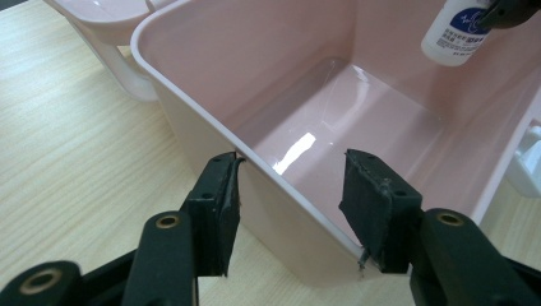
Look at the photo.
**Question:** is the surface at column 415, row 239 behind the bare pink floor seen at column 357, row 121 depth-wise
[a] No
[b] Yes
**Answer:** a

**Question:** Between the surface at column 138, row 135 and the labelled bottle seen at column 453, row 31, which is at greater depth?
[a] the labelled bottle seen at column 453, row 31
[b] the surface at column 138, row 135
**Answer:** b

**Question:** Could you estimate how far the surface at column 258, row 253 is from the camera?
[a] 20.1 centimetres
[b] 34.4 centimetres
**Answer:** a

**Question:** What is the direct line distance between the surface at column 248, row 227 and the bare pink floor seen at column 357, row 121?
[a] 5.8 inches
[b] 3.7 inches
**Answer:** a

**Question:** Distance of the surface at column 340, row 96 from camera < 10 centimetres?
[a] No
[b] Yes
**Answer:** a

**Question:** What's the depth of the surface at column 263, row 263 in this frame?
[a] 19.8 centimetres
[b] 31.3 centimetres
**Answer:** a

